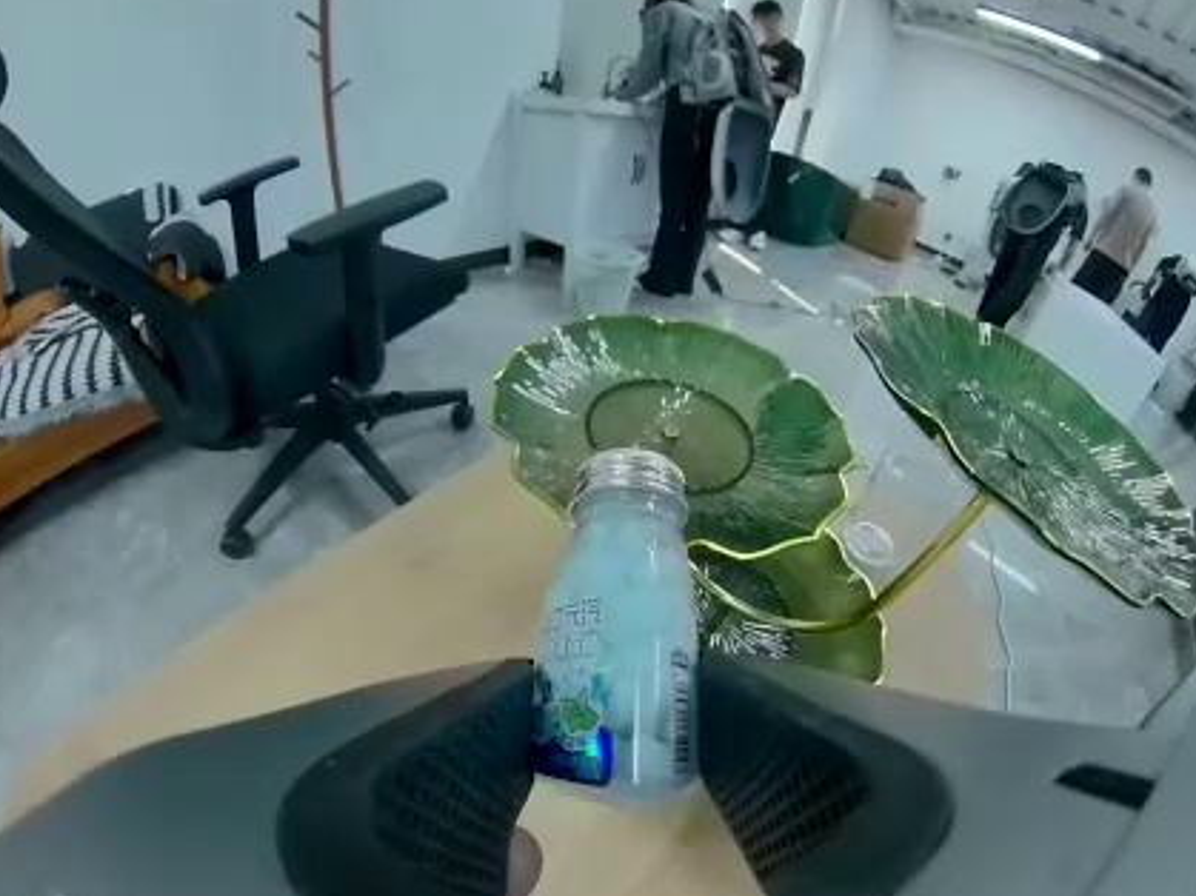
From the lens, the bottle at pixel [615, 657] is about 9 cm away.
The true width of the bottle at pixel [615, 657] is 4 cm.
